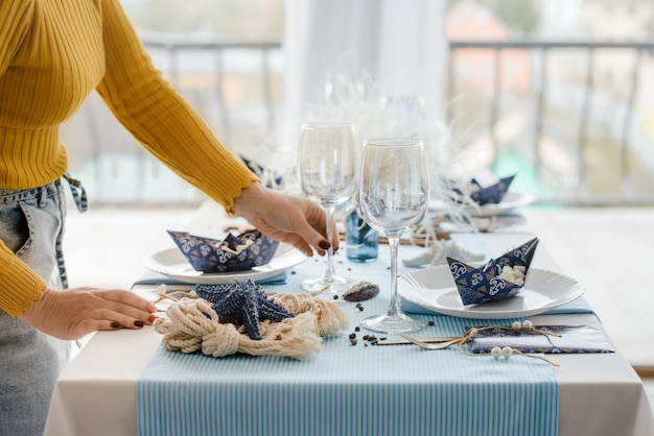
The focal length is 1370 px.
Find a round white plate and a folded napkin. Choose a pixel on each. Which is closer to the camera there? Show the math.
Round white plate: pixel (515, 307), depth ≈ 159.0 cm
Folded napkin: pixel (169, 281), depth ≈ 175.5 cm
Depths: 159.0 < 175.5
Closer: round white plate
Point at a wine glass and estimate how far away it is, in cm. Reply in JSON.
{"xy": [394, 209], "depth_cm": 149.7}
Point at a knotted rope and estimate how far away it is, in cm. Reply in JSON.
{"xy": [232, 338], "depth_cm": 147.5}
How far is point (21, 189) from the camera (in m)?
1.744
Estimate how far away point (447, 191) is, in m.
2.015
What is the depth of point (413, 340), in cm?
150.4
